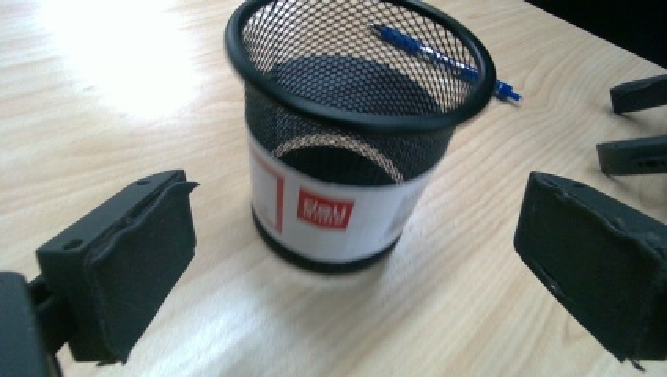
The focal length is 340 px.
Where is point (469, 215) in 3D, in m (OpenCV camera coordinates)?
(0.080, 0.016, 0.200)

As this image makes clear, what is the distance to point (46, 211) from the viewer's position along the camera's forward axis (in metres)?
0.167

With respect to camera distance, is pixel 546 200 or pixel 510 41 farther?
pixel 510 41

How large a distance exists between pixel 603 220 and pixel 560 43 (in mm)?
390

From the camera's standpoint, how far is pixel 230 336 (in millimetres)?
144

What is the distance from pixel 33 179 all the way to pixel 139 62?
11.4 centimetres

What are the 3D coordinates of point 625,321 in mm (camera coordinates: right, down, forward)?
(54, 25, 63)

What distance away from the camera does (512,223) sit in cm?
20.1

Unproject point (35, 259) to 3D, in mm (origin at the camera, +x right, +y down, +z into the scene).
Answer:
(-134, 32, 152)

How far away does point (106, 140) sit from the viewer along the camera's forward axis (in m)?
0.198

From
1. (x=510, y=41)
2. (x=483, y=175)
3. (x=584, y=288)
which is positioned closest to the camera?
(x=584, y=288)

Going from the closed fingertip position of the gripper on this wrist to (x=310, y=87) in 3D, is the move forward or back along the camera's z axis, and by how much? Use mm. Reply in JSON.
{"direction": "forward", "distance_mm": 41}

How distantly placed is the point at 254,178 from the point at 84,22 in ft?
0.801

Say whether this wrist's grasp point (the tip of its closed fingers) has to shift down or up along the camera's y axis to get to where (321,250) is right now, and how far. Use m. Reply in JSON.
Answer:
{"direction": "down", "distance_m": 0.025}

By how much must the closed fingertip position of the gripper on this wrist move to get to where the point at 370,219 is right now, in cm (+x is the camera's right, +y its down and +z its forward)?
(0.4, 1.0, 2.0)

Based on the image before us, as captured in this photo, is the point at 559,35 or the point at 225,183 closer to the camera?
the point at 225,183

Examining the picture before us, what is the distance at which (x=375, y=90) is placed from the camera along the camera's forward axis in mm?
152

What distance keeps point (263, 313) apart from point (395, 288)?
0.209 ft

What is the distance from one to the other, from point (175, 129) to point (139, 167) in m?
0.034

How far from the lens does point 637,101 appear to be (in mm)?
280

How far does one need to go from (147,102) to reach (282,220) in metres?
0.146

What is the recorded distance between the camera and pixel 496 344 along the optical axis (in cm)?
15.6

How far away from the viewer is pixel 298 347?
0.144m

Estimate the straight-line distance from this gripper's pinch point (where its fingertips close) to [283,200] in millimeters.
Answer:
35

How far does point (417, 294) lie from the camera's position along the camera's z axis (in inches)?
6.54

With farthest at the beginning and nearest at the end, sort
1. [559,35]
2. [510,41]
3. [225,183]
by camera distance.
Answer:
[559,35]
[510,41]
[225,183]
